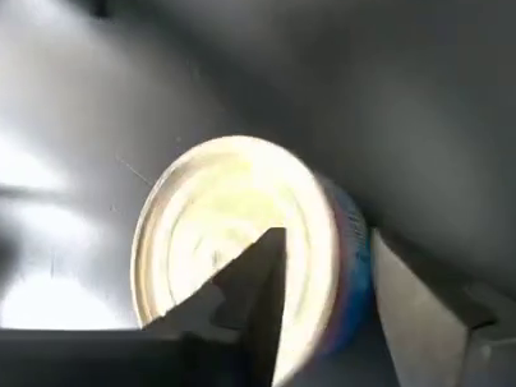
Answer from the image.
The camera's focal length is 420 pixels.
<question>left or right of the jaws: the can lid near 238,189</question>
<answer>Pretty sure it's left.</answer>
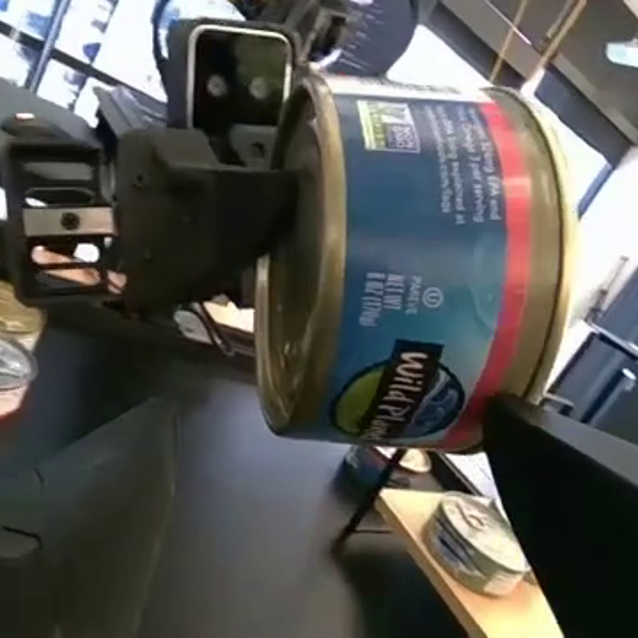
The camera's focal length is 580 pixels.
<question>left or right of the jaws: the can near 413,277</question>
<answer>Pretty sure it's right.</answer>
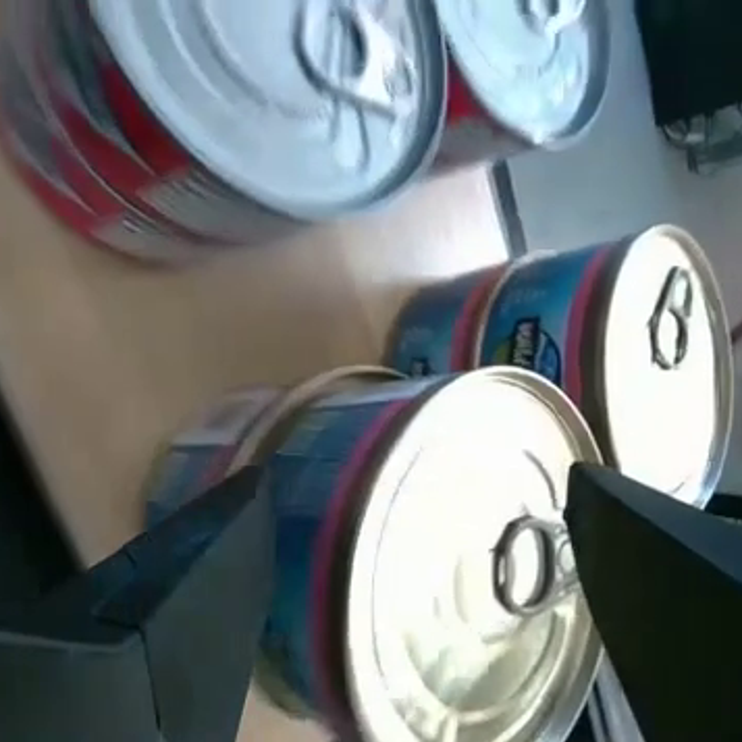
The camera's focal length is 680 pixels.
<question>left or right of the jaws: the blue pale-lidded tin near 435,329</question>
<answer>Pretty sure it's right.</answer>
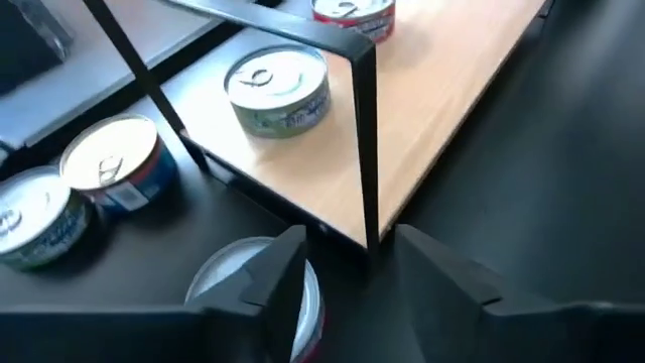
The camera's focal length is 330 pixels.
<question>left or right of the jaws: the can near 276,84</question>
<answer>Pretty sure it's left.</answer>
